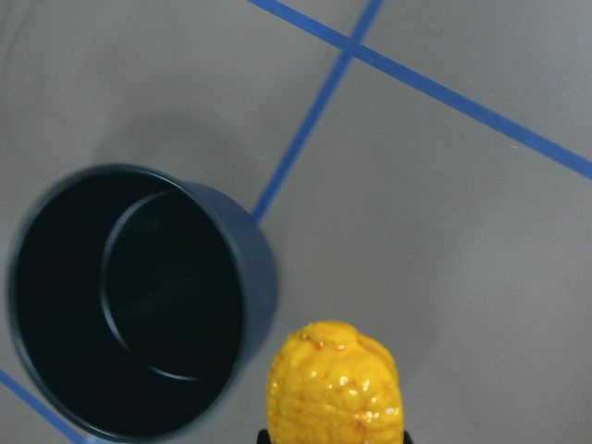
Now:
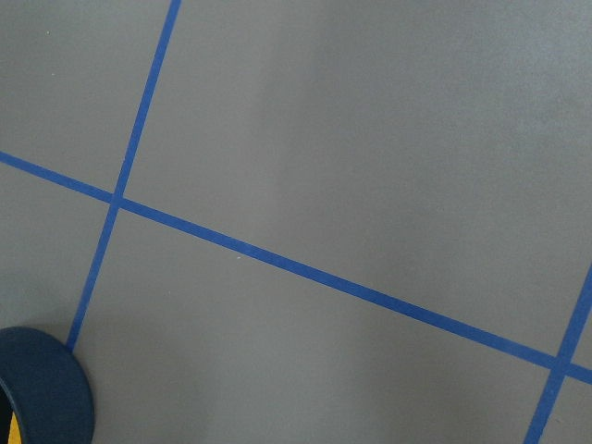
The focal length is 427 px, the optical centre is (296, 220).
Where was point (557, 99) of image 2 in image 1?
out of view
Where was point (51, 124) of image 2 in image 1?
out of view
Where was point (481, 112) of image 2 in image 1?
out of view
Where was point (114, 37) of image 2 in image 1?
out of view
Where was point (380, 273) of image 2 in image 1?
out of view
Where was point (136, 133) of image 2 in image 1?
out of view
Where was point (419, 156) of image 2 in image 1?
out of view
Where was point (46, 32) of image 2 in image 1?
out of view
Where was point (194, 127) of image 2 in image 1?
out of view
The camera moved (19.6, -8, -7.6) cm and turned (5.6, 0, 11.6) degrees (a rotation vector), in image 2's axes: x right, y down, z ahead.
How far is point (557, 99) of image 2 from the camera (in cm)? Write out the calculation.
Same point in image 1: out of view, so can't triangulate
Depth by eye ≈ 31.3 cm
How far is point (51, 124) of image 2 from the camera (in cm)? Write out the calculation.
Same point in image 1: out of view, so can't triangulate
Depth by eye ≈ 41.8 cm
